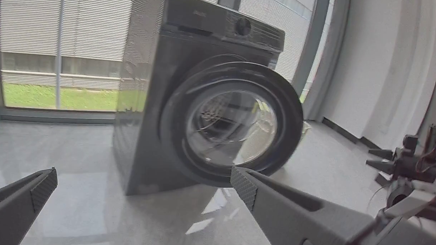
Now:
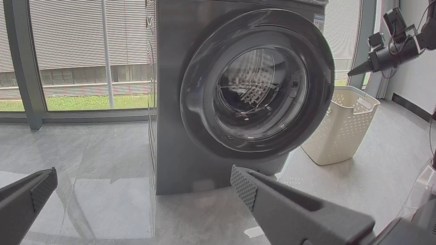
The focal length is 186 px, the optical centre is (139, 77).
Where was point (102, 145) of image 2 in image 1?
[66, 147]
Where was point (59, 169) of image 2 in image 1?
[26, 172]
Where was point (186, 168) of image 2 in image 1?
[154, 172]
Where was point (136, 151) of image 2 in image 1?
[100, 154]
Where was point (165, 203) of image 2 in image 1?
[134, 203]
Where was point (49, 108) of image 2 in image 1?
[7, 103]
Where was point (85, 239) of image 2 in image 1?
[66, 241]
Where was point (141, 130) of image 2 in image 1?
[103, 133]
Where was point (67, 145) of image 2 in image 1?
[30, 146]
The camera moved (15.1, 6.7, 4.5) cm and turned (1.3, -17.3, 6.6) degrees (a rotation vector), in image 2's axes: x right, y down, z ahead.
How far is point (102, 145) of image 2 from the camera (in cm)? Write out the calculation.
Same point in image 1: (66, 147)
Lens distortion: too large to triangulate
Depth ≈ 99.0 cm
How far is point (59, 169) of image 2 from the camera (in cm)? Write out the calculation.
Same point in image 1: (26, 172)
Lens distortion: too large to triangulate
Depth ≈ 81.5 cm
